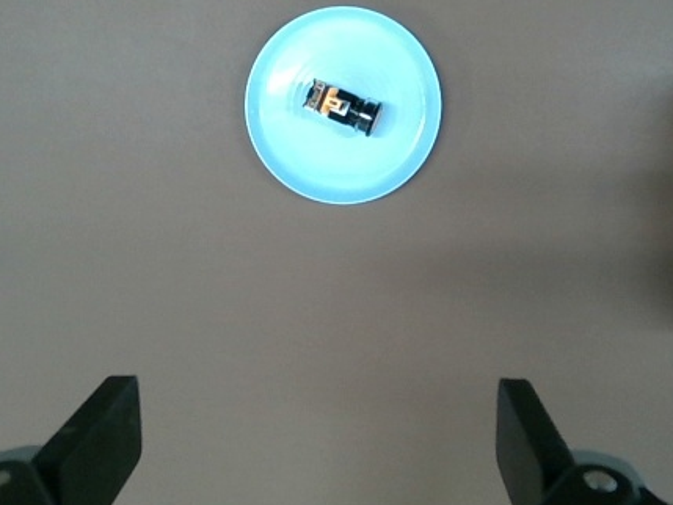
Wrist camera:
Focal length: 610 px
Input: In the real world, how wide is the light blue plate at column 342, row 46, in centimeters? Reply in plain English.
Output: My estimate is 18.4 cm.
